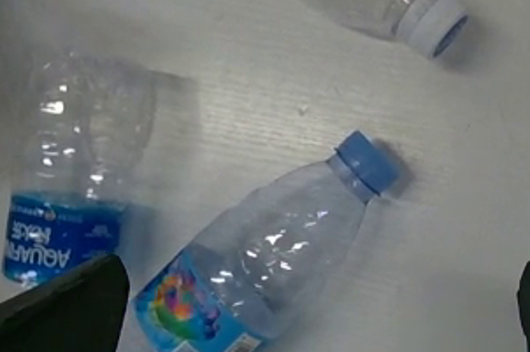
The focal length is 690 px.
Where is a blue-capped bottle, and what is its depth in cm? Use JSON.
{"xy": [237, 284], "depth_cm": 31.3}
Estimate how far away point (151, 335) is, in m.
0.316
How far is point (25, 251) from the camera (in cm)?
33.9
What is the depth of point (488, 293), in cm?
34.5
